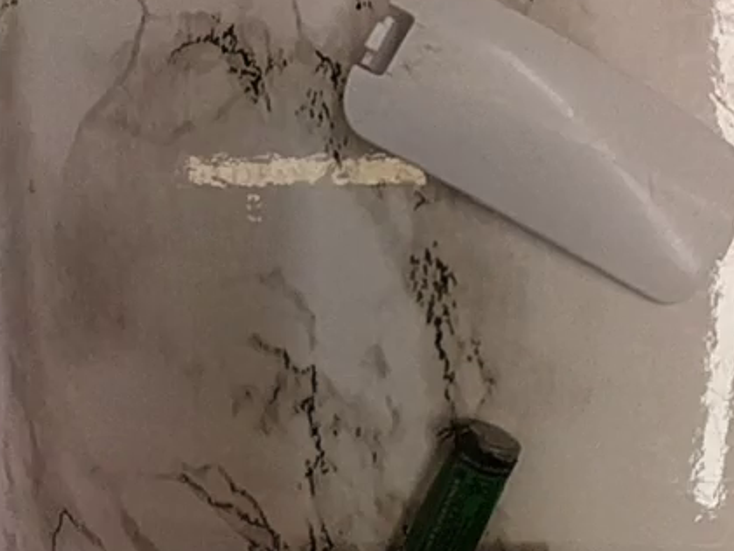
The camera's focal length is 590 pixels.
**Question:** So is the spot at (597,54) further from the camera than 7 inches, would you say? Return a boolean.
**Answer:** False

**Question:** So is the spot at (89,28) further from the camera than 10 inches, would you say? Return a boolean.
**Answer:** False

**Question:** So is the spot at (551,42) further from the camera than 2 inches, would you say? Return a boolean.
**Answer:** True

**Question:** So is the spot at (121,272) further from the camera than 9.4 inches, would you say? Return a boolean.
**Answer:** False

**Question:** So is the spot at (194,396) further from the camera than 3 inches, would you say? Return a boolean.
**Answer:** True

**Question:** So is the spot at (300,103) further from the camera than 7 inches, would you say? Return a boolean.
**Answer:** False

